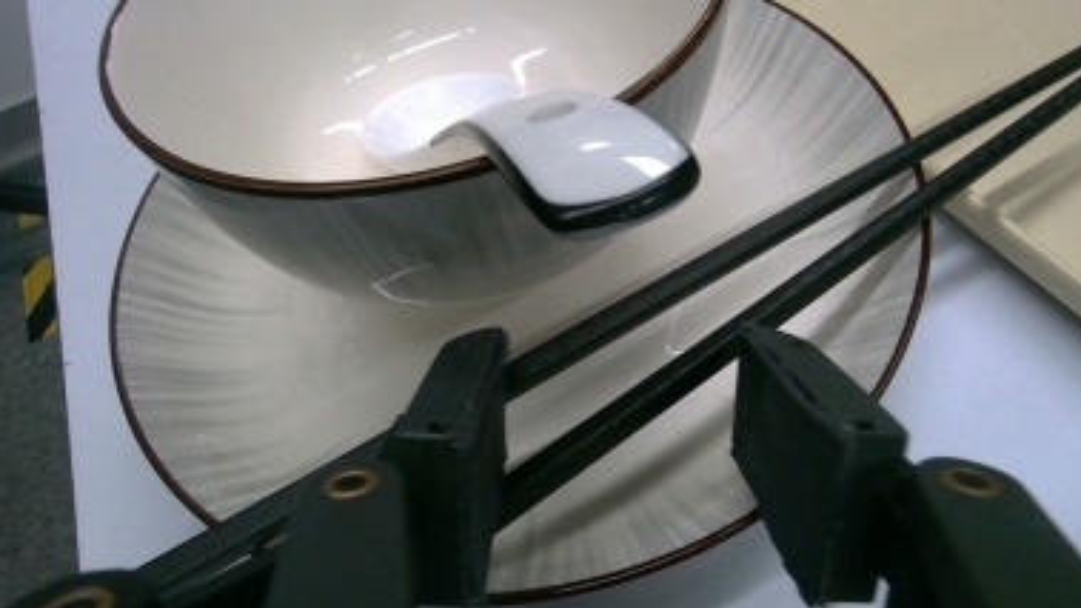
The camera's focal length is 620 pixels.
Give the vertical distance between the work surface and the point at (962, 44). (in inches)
0.0 inches.
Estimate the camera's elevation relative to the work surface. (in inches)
5.3 inches.
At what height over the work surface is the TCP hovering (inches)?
1.2 inches.
